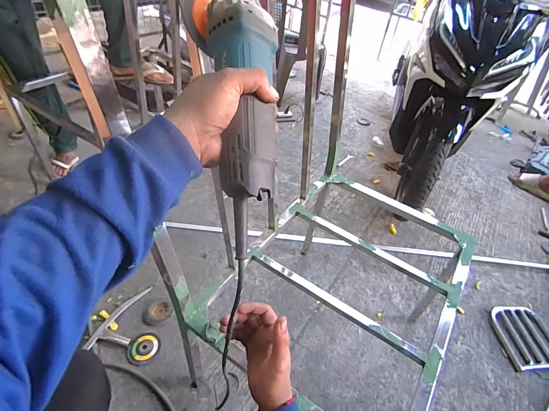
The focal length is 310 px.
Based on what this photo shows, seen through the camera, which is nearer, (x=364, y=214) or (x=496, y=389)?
(x=496, y=389)

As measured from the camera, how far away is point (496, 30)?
1.076 metres

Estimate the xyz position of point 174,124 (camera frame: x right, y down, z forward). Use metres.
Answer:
(-0.086, -0.071, 0.280)

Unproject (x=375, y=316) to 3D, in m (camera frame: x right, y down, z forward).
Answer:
(0.387, 0.423, 1.164)

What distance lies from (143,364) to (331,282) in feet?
2.298

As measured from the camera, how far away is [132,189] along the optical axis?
26.3 cm

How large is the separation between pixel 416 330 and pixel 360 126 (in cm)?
146.6

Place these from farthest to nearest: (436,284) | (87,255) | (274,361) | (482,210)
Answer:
1. (482,210)
2. (436,284)
3. (274,361)
4. (87,255)

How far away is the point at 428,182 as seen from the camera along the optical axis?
1.222 meters

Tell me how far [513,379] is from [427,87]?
117.3 centimetres

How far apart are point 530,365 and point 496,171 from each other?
1.338 meters

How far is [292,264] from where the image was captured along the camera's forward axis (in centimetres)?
129.1

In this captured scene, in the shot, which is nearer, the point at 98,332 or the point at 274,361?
the point at 274,361

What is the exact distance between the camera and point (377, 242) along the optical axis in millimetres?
1437

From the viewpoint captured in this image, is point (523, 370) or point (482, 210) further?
point (482, 210)

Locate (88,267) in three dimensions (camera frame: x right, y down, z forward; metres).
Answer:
(-0.142, 0.048, 0.253)

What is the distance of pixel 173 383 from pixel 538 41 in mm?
1704

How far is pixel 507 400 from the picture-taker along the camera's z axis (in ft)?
3.284

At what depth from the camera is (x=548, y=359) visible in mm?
1112

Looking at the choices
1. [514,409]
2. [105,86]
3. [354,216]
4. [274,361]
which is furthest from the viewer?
[354,216]

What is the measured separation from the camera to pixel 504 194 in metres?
1.834

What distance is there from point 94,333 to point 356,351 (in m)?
0.850

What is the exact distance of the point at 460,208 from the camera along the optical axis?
1678 mm
